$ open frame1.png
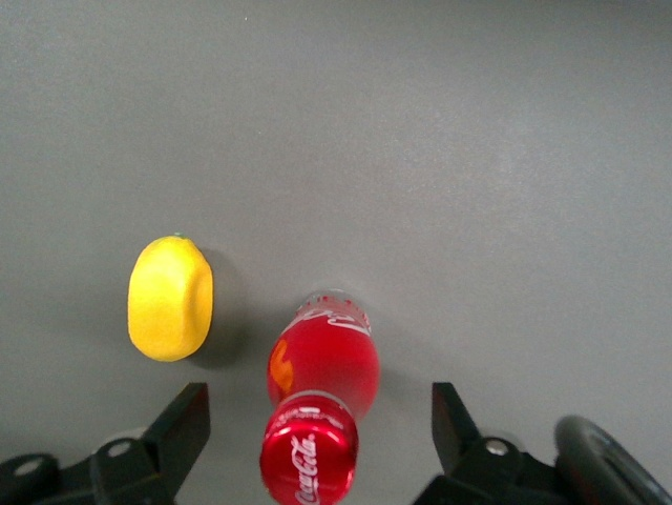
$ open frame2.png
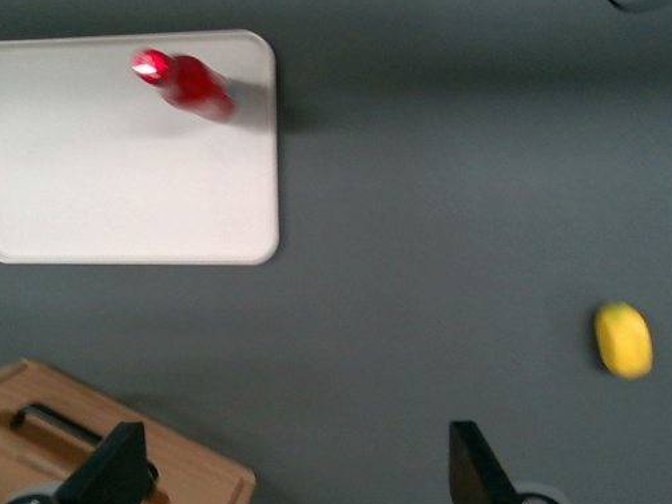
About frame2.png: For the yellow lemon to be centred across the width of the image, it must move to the left.
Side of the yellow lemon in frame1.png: left.
